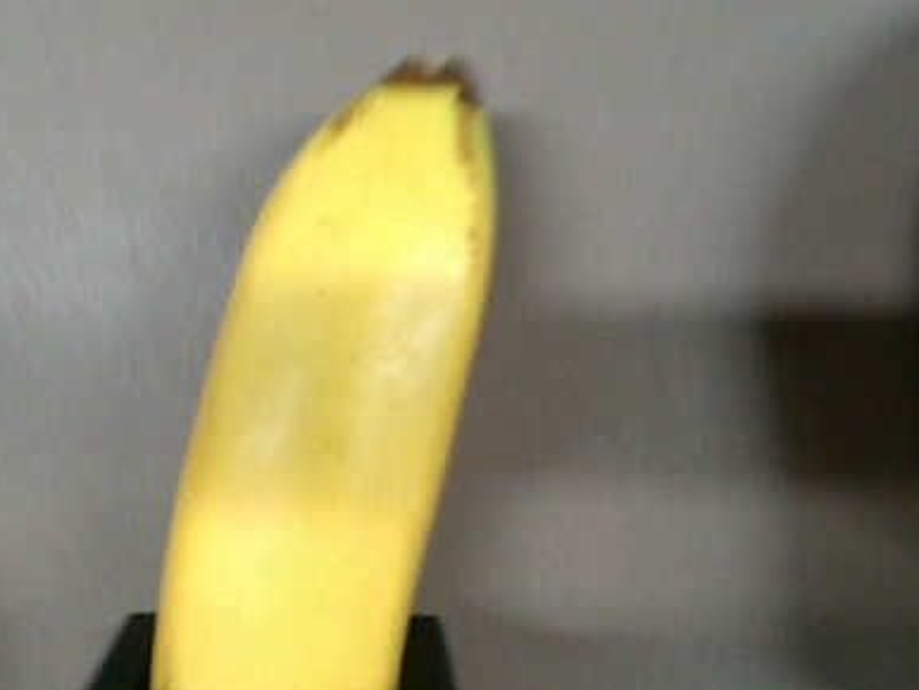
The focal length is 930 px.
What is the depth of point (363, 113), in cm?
12.0
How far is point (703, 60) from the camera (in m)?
0.160
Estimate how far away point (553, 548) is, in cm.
16.6
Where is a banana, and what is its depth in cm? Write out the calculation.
Position in the image: (348, 329)
Edge pixels: (185, 463), (435, 510)
Size in the image = sqrt((435 - 185)^2 + (510 - 463)^2) = 254 px
Physical size: about 3.3 cm
Depth = focal length * physical size / size in the image = 930 * 3.3 / 254 = 12.1 cm
